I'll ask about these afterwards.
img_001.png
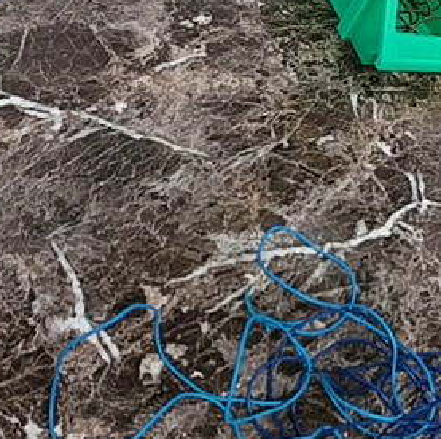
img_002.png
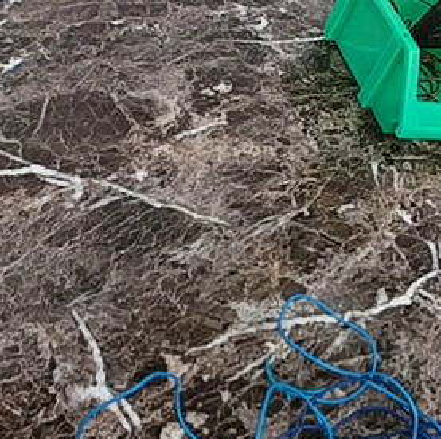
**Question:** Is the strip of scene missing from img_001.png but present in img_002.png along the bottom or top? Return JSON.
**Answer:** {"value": "top"}

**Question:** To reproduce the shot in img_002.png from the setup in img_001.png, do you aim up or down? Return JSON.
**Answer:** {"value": "up"}

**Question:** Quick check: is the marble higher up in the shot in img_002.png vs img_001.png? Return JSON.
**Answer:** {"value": "no"}

